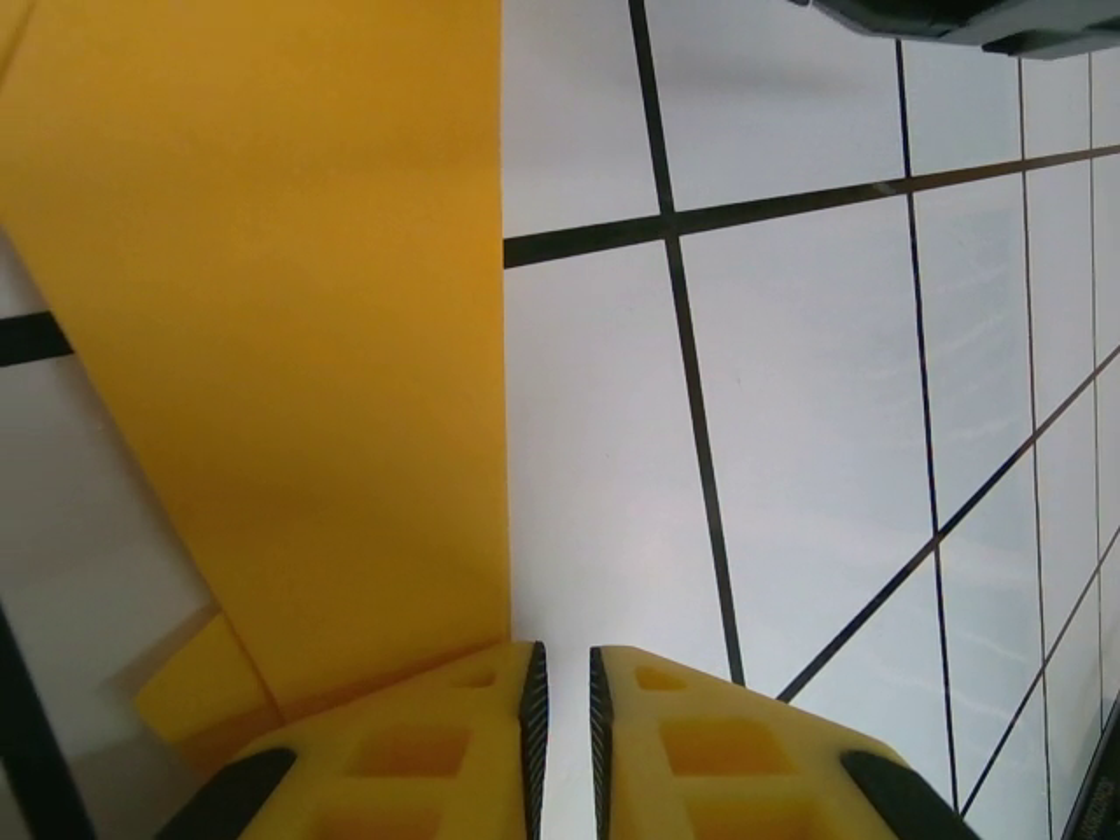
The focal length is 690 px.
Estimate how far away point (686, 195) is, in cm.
11.8
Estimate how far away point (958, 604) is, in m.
0.215
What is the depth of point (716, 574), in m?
0.129
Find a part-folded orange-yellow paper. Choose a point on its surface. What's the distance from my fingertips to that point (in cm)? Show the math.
Where the fingertips would meet: at (567, 676), depth ≈ 9.4 cm
Part-folded orange-yellow paper: at (251, 202), depth ≈ 7.0 cm
Ahead = object depth - fingertip depth = 7.0 - 9.4 = -2.4 cm
Right of the fingertips ≈ -3.3 cm
Down from the fingertips ≈ -5.7 cm
Distance = √(ahead² + right² + down²) = √((-2.4)² + (-3.3)² + (-5.7)²) = 7.0 cm
